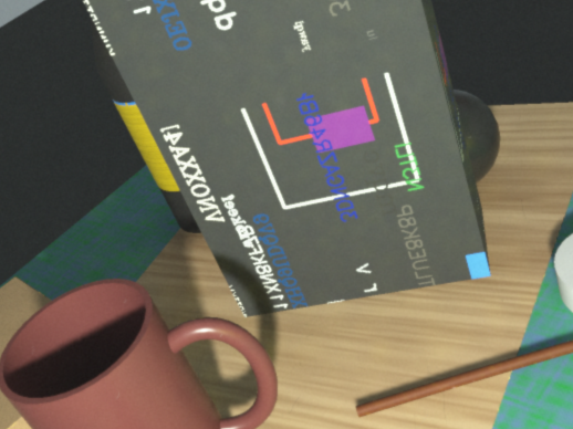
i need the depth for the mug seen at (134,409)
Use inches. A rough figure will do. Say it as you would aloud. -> Thirteen inches.
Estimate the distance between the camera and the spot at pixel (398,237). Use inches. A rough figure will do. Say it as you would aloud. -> Seventeen inches.
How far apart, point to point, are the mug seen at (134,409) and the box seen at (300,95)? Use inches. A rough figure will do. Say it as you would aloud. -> Seven inches.
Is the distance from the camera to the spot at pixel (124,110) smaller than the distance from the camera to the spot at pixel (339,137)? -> No.
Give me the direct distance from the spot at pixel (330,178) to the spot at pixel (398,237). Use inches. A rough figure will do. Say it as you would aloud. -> Two inches.
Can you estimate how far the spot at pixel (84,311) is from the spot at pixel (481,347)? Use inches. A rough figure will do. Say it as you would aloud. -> Eight inches.
